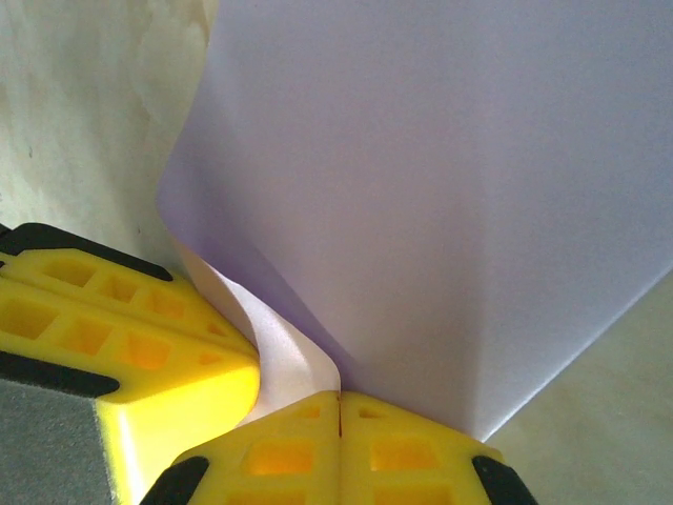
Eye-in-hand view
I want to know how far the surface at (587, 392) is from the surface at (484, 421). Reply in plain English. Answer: Estimated: 2 cm.
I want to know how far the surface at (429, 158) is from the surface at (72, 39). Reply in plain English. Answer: Estimated: 14 cm.
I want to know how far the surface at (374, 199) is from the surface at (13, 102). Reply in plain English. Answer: Estimated: 20 cm.
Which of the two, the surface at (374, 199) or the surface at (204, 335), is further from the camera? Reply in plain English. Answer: The surface at (204, 335) is more distant.
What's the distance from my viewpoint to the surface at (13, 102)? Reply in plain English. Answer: Roughly 19 cm from the viewpoint.
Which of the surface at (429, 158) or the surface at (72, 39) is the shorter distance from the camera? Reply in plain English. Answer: The surface at (429, 158), it seems.
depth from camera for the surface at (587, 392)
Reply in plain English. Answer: Approximately 6 cm.
